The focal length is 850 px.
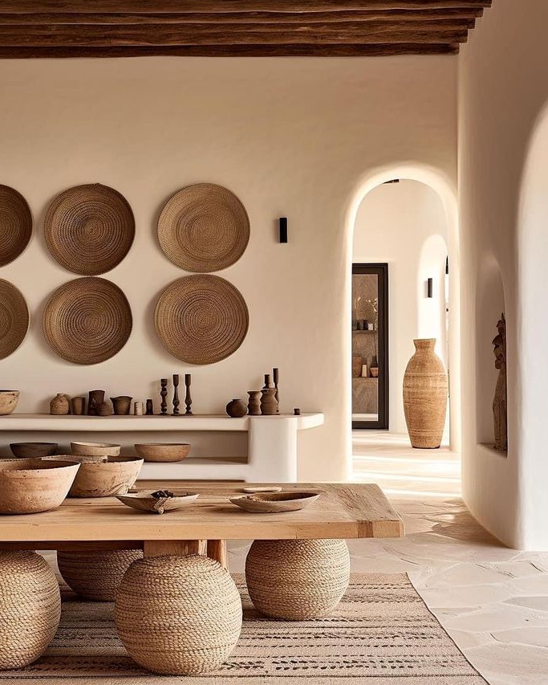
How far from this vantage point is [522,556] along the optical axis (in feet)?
14.3

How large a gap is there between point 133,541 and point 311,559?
70 cm

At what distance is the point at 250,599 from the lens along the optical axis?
3525mm

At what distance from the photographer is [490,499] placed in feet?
16.6

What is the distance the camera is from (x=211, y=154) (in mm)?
6429

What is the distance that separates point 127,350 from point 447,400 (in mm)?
4580

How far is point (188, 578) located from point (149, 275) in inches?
159

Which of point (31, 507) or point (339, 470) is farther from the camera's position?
point (339, 470)

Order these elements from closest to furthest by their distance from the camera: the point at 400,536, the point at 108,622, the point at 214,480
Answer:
the point at 400,536
the point at 108,622
the point at 214,480

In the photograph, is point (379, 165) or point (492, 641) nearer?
point (492, 641)

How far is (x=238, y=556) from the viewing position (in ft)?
14.7

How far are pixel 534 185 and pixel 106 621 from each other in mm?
3022

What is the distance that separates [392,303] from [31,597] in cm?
911

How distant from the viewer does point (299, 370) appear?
6.41m

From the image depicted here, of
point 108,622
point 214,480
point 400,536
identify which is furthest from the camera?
point 214,480

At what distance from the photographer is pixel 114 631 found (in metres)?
3.09

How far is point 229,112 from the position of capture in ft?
21.1

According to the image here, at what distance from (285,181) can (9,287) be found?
2.24 m

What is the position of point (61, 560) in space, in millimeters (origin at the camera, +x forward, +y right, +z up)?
(3570, -899, -920)

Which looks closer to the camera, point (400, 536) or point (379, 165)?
point (400, 536)

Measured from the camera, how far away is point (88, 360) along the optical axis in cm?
636

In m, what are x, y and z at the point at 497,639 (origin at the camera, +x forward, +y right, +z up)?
(3.07, 0.81, -1.08)

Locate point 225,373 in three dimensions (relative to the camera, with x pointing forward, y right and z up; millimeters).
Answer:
(6363, -368, -235)
